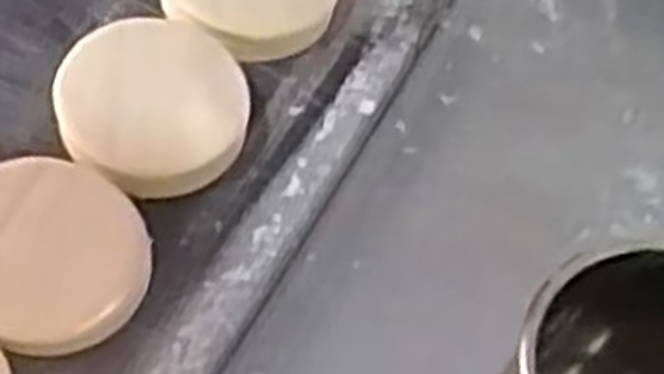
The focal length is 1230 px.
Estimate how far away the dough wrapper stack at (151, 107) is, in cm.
55.0
